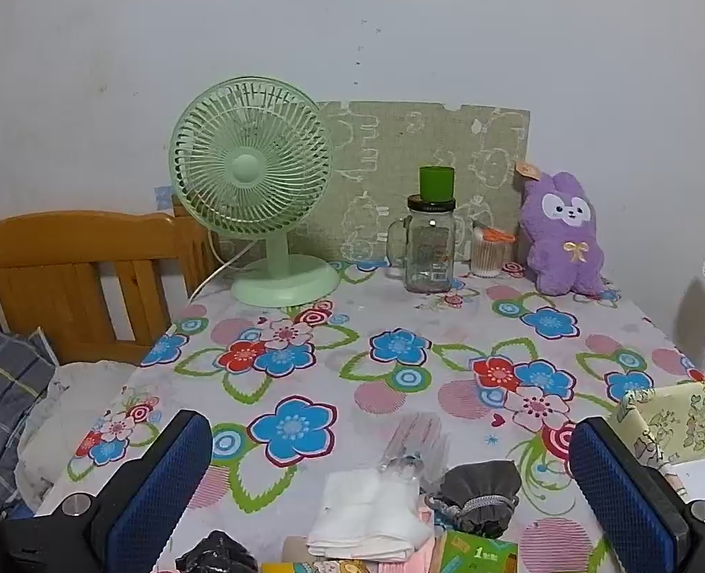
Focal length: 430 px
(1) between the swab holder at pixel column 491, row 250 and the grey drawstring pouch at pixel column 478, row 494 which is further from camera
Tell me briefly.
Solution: Farther: the swab holder
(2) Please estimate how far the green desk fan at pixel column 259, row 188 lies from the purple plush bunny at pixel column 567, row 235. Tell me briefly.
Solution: Somewhere around 465 millimeters.
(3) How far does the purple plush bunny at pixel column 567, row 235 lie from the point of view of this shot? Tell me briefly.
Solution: Approximately 613 millimeters.
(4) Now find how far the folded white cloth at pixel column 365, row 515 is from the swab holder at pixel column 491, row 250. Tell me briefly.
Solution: That's roughly 518 millimeters.
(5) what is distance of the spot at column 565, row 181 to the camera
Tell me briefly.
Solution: Roughly 667 millimeters.
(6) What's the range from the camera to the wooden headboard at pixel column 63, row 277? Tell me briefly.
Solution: 792 millimeters.
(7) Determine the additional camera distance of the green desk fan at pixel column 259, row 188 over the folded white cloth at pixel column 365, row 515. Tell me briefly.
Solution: It's 256 millimeters deeper.
